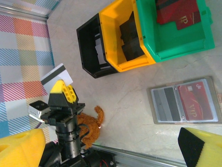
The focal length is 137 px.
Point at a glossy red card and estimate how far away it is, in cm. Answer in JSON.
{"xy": [196, 101], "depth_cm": 30.9}
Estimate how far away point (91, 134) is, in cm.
51.1
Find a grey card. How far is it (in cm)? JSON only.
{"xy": [169, 103], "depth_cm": 34.9}
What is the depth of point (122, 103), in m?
0.470
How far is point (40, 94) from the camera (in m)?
0.757
